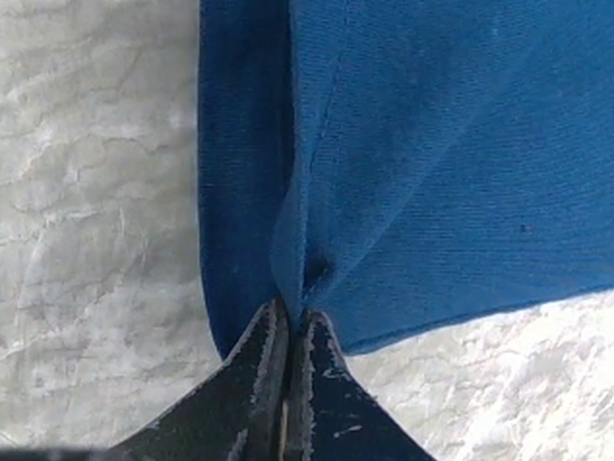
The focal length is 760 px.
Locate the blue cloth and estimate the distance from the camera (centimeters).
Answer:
(545, 55), 19.8 centimeters

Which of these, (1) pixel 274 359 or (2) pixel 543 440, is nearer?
(1) pixel 274 359

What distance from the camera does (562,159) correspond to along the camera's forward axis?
0.694 feet

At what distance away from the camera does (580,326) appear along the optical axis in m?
0.242

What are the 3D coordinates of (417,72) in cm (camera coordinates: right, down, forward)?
(2.7, -3.8, 18.2)

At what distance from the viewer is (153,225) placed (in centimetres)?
17.4

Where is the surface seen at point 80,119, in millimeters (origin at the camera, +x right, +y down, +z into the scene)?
(-47, -23, 160)

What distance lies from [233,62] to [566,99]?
0.313ft

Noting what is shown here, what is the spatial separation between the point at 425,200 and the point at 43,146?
0.094 m

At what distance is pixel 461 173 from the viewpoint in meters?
0.199

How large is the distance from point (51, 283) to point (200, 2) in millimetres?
69

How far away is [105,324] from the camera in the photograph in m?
0.176

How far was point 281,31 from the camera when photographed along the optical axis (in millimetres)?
168

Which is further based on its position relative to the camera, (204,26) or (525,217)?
(525,217)

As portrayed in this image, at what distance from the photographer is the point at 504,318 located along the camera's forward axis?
0.227 meters

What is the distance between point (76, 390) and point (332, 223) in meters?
0.072

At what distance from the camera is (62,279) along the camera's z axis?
6.66 inches

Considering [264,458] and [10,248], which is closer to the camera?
[264,458]
